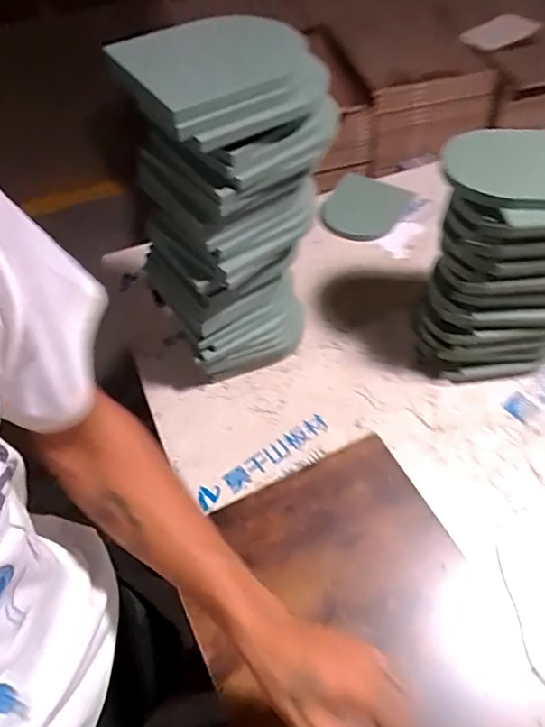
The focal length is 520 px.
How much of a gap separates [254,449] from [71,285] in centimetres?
39.0

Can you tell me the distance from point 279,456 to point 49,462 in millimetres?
337

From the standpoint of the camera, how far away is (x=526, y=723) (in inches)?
20.75

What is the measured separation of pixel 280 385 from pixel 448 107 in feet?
2.894

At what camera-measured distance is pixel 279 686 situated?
0.383m

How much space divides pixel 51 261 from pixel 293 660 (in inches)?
13.53

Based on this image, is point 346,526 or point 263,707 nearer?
point 263,707

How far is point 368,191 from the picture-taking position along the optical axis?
106.7 centimetres

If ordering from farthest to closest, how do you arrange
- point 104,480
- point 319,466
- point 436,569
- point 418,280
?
point 418,280 > point 319,466 > point 436,569 > point 104,480

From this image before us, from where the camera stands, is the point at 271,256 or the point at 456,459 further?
the point at 456,459

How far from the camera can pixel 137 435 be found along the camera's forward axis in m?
0.457

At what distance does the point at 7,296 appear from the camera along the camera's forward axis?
0.911ft

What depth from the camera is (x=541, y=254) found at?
1.947ft

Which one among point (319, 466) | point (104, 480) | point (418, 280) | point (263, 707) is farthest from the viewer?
point (418, 280)

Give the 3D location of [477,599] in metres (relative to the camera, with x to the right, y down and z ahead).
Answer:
(0.232, 0.267, 0.590)

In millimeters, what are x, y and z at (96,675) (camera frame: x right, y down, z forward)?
(-155, 275, 460)

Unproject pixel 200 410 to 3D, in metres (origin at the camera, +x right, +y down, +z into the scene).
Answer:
(-0.104, 0.068, 0.753)

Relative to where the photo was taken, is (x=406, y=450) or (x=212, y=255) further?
(x=406, y=450)

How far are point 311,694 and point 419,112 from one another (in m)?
1.285

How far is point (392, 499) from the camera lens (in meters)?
0.666

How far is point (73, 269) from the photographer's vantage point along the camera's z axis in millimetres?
398

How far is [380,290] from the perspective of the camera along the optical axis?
2.856 feet

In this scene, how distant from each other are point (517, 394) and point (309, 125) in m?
0.486
